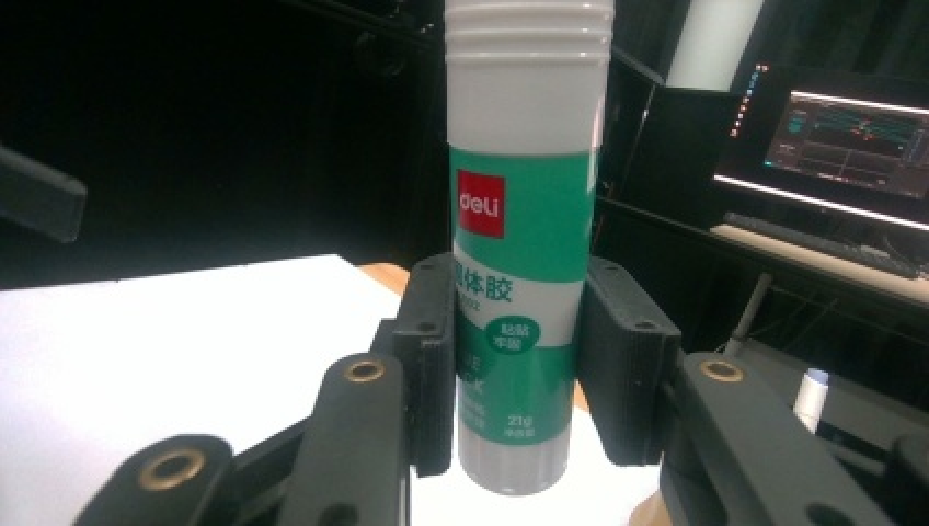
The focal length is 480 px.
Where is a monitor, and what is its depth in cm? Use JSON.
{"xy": [827, 145], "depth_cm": 127.4}
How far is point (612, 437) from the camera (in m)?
0.079
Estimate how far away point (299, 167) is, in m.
1.237
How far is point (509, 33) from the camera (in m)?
0.070
